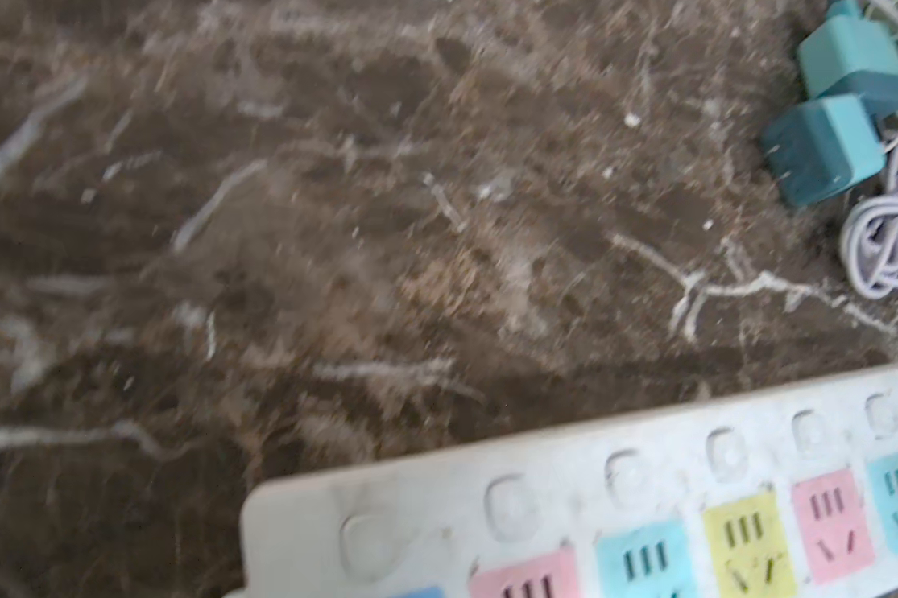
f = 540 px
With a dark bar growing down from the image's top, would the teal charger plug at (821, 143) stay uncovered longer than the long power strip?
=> no
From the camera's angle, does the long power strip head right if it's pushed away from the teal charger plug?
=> no
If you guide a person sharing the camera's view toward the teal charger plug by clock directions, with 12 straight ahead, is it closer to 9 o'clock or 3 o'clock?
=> 3 o'clock
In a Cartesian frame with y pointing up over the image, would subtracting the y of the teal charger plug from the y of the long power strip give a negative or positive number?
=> negative
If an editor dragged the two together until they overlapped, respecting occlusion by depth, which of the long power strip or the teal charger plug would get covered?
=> the teal charger plug
